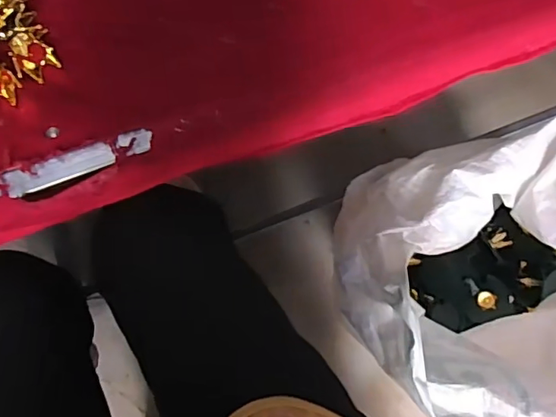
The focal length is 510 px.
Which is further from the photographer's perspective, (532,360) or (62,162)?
(532,360)

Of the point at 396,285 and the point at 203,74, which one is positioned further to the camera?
the point at 396,285

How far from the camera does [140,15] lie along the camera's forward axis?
344 millimetres

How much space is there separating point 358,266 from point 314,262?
1.303 feet

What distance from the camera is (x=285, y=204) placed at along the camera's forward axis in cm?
105.6

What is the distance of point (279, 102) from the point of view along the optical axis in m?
0.385

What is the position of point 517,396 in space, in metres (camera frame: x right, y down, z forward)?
(0.262, 0.203, 0.603)

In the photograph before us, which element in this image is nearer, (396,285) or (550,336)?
(396,285)

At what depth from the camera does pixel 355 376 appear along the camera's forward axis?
40.06 inches

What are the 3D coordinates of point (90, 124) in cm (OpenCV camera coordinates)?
(-12.9, -5.8, 34.0)

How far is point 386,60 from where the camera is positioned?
39.6 cm

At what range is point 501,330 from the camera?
0.750m

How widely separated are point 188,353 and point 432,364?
31.7 cm

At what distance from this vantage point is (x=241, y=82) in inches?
14.10

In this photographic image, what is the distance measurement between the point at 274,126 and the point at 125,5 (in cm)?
14.5

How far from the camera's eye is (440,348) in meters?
0.638

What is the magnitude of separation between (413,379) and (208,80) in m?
0.417

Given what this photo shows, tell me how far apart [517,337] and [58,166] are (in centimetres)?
64.7

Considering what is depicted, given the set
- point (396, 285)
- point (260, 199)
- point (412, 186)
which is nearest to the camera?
point (396, 285)

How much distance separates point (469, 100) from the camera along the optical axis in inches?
43.47

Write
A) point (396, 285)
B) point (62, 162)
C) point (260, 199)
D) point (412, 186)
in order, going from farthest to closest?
point (260, 199)
point (412, 186)
point (396, 285)
point (62, 162)

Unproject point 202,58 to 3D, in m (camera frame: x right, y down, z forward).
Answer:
(-0.053, -0.105, 0.343)

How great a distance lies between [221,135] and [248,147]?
44 mm
